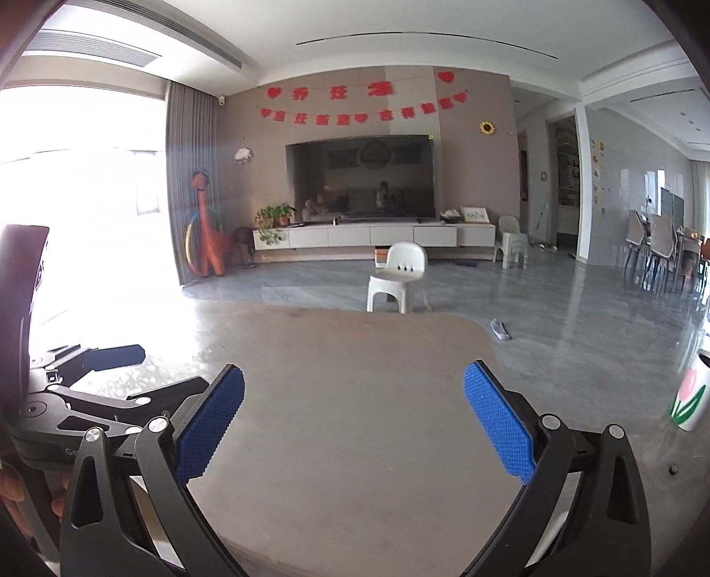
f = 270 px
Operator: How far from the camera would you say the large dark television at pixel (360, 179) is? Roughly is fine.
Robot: 2.6 meters
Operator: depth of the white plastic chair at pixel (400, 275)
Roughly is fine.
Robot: 1.6 meters
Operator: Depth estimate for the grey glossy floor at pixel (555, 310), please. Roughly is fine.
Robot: 1.5 meters
